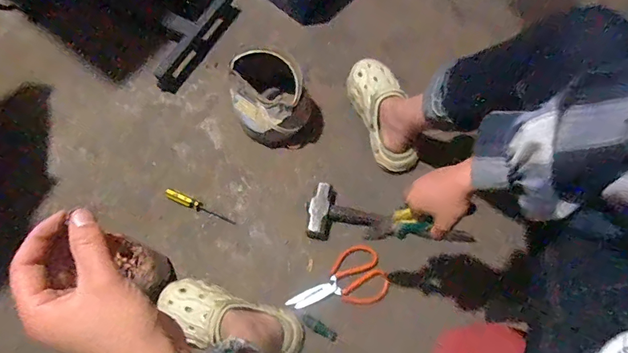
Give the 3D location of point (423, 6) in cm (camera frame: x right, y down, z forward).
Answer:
(27.1, -42.2, 100.4)

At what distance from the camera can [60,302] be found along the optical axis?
26.3 centimetres

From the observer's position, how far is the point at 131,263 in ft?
2.348

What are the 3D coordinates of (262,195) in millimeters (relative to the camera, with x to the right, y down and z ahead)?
(-110, 40, 870)

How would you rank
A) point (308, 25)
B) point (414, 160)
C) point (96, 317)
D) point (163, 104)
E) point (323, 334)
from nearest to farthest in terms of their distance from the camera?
1. point (96, 317)
2. point (323, 334)
3. point (414, 160)
4. point (163, 104)
5. point (308, 25)

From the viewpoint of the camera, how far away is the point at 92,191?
85.5 cm

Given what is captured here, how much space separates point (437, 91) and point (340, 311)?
1.461ft

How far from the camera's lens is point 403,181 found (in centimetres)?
87.6

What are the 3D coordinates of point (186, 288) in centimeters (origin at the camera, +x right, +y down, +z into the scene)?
(-23.4, 20.4, 73.9)

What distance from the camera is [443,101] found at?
64.7 centimetres

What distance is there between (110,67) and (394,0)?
70.4 cm

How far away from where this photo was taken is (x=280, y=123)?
82.0 centimetres

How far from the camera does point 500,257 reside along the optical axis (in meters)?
0.793

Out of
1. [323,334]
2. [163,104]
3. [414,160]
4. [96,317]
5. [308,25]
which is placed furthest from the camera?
[308,25]

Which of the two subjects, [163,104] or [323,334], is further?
[163,104]

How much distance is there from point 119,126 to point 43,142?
168 millimetres

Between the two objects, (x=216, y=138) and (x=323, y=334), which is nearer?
(x=323, y=334)

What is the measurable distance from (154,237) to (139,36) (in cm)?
47.0

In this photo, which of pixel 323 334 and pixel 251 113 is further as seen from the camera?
pixel 251 113

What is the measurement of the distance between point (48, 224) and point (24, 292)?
0.153ft

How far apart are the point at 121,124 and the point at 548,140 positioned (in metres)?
0.849

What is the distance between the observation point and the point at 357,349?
770 millimetres

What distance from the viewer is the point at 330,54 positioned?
3.548 feet
